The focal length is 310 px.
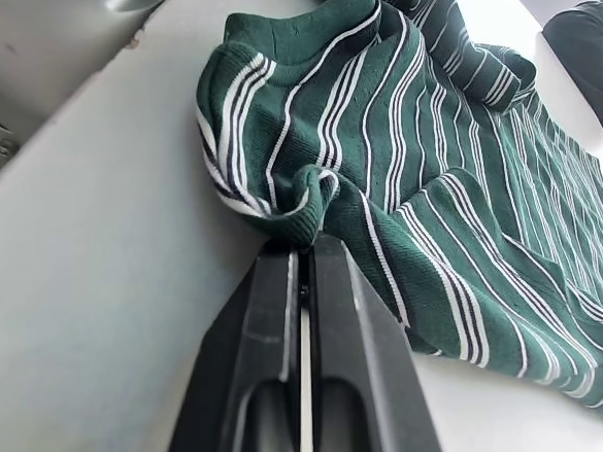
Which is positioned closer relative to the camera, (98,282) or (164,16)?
(98,282)

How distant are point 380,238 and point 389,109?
0.09 meters

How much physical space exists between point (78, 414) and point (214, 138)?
81 millimetres

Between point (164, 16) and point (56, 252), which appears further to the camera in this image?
point (164, 16)

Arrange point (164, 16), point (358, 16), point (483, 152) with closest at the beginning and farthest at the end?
point (164, 16) → point (358, 16) → point (483, 152)

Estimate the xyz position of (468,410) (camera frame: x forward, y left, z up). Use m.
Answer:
(0.136, -0.073, -0.080)

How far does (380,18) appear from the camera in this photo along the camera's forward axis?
0.18 m

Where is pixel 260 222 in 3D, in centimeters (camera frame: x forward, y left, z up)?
(8.8, 1.2, 0.1)

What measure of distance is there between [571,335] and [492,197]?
98 millimetres

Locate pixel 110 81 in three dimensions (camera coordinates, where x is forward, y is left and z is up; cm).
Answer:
(10.4, 6.4, 4.8)

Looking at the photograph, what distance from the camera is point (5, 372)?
0.226ft

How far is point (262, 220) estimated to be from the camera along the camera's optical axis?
8.7 centimetres

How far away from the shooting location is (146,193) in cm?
9.4

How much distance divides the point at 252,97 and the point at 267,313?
0.274ft

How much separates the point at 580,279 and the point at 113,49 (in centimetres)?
32.7

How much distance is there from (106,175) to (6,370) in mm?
54

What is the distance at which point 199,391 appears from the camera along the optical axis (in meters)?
0.05

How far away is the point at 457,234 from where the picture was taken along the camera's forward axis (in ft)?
0.55

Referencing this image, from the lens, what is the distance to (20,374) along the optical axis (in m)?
0.07

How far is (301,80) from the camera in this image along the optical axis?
14.1cm

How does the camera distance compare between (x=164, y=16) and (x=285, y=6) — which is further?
(x=285, y=6)

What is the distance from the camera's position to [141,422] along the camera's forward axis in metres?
0.08

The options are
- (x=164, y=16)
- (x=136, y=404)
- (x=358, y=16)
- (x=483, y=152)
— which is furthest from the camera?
(x=483, y=152)
